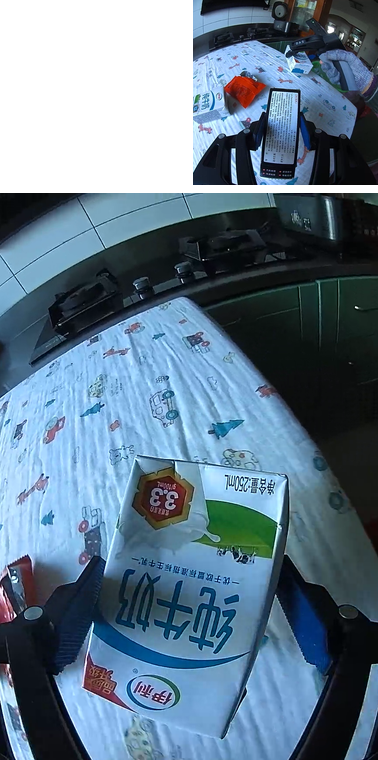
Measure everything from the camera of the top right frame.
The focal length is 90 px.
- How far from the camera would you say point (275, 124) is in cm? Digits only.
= 9.6
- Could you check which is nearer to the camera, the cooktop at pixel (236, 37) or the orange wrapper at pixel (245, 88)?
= orange wrapper
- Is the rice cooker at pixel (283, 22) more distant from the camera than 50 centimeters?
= yes
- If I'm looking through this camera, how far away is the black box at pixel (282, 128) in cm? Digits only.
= 9.4
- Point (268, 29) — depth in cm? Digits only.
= 82.3
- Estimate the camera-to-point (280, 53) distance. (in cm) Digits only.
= 44.6
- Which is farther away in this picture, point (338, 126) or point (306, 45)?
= point (338, 126)
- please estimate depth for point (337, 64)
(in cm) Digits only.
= 16.3
